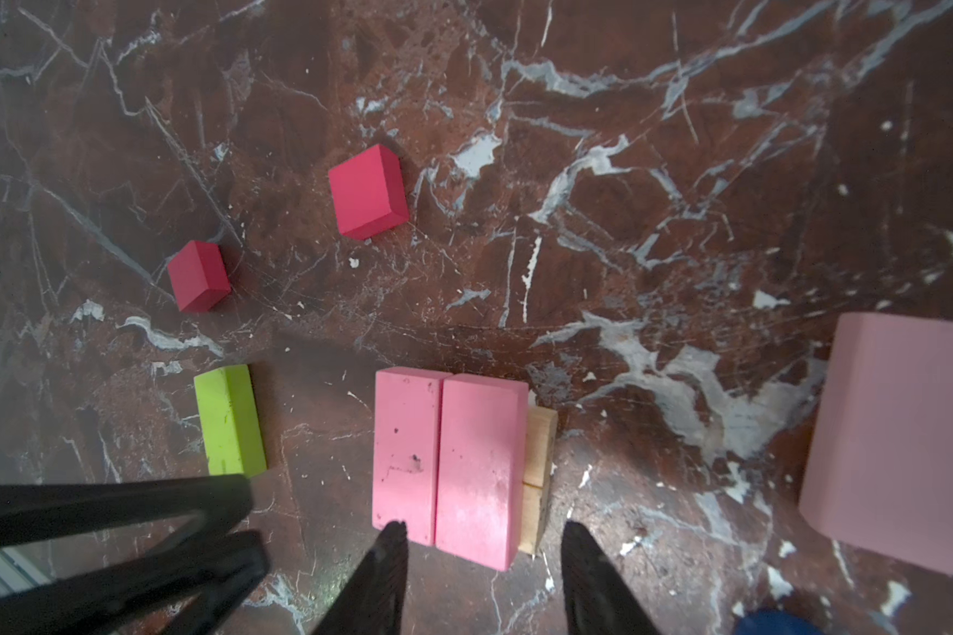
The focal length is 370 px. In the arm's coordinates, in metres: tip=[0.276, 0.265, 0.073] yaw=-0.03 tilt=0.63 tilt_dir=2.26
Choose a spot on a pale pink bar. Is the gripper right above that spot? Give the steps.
Pale pink bar: at (915, 390)
Where the gripper would land: (523, 481)
Offset right in the image ≈ 0.104 m
Offset up in the image ≈ 0.035 m
Image right, in the arm's axes = (cos(yaw), sin(yaw)) = (cos(-0.03), sin(-0.03)) = (1.000, -0.030)
Image up, in the arm's axes = (-sin(yaw), cos(yaw)) = (0.030, 1.000)
Move = offset right × image right + offset up × image up = 0.104 × (1.000, -0.030) + 0.035 × (0.030, 1.000) = (0.105, 0.032) m
Goal = tip + move = (0.276, 0.265) + (0.105, 0.032) = (0.381, 0.297) m
Distance to move = √(0.105² + 0.032²) = 0.110 m
Lined up (within 0.02 m)? 0.110 ≥ 0.02, so no
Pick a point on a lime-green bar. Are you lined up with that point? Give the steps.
Lime-green bar: at (222, 386)
Where the gripper would land: (523, 481)
Offset right in the image ≈ -0.178 m
Offset up in the image ≈ 0.020 m
Image right, in the arm's axes = (cos(yaw), sin(yaw)) = (cos(-0.03), sin(-0.03)) = (1.000, -0.030)
Image up, in the arm's axes = (-sin(yaw), cos(yaw)) = (0.030, 1.000)
Move = offset right × image right + offset up × image up = -0.178 × (1.000, -0.030) + 0.020 × (0.030, 1.000) = (-0.177, 0.025) m
Goal = tip + move = (0.276, 0.265) + (-0.177, 0.025) = (0.099, 0.290) m
Distance to move = √((-0.177)² + 0.025²) = 0.179 m
Lined up (within 0.02 m)? 0.179 ≥ 0.02, so no
